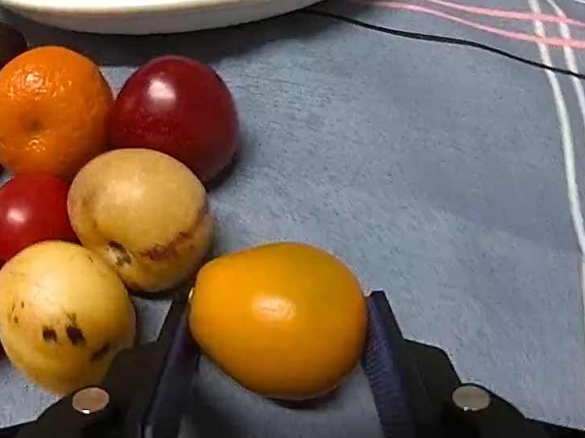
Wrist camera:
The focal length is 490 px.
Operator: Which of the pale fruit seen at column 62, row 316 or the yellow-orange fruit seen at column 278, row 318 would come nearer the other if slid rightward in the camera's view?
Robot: the pale fruit
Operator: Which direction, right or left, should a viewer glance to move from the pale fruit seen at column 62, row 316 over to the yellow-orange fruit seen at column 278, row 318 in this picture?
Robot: right
